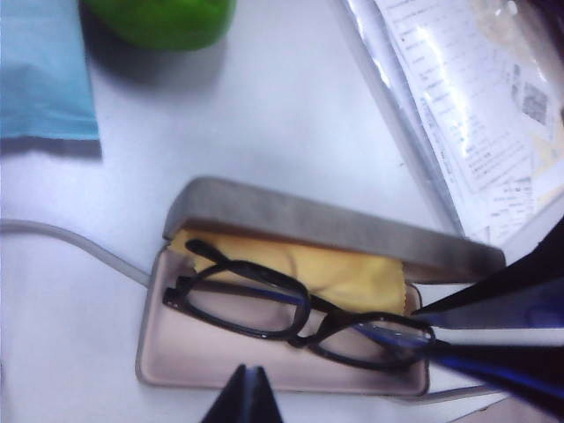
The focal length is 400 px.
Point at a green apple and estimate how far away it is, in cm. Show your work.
Position in the image: (150, 24)
Endpoints: (106, 24), (229, 24)
Size in the image = 229 - 106 = 123 px
Physical size ≈ 5.5 cm
Depth = focal length * physical size / size in the image = 400 * 5.5 / 123 = 17.9 cm
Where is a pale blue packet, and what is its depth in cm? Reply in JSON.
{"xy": [46, 100], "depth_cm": 16.6}
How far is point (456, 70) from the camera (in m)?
0.297
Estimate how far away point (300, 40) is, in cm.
25.8
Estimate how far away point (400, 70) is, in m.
0.281
